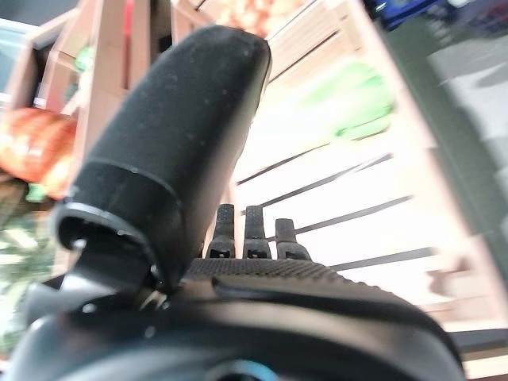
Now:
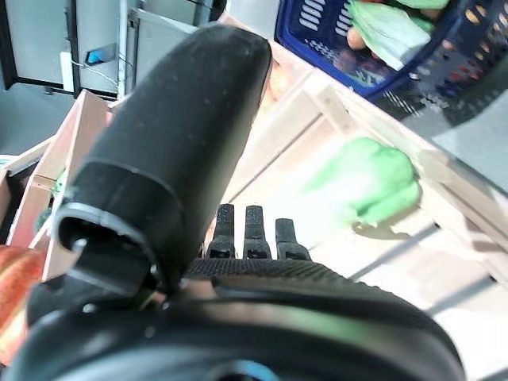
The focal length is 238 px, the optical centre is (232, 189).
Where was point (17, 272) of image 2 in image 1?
[63, 131]
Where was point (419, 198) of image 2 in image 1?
[390, 126]
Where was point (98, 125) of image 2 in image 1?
[120, 5]
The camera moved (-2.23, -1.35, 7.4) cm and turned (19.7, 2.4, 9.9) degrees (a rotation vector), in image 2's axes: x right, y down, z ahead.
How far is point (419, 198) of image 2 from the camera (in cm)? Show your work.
Match in image 1: (390, 126)
Lens distortion: small
Without the rotation = (390, 126) rotated by (-19.7, -2.4, -9.9) degrees = (364, 186)
Disparity in x = 364 - 419 = -55 px
Pixels from centre = 364 - 232 = 132 px
Depth = (focal length × move right - pixels from centre × move ahead) / disparity = (238 × (-2.23) - 132 × 7.4) / (-55) = (-530.74 - 976.8) / (-55) = -1507.54 / (-55) = 27.4 cm
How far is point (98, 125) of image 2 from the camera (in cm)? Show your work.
Match in image 1: (120, 5)
Lens distortion: small
Without the rotation = (120, 5) rotated by (-19.7, -2.4, -9.9) degrees = (107, 127)
Disparity in x = 107 - 98 = 9 px, too small to triangulate
Depth ≈ 44.8 cm
